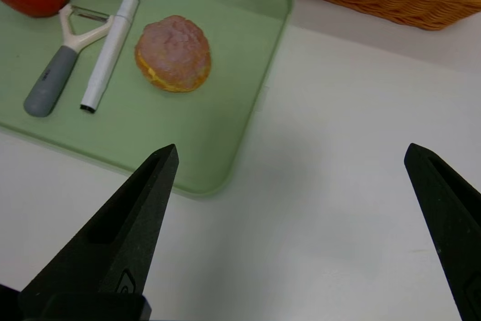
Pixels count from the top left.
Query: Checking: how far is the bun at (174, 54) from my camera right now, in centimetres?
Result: Roughly 28.1 centimetres from the viewpoint.
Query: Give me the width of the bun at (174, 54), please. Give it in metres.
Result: Around 0.074 metres, I'd say.
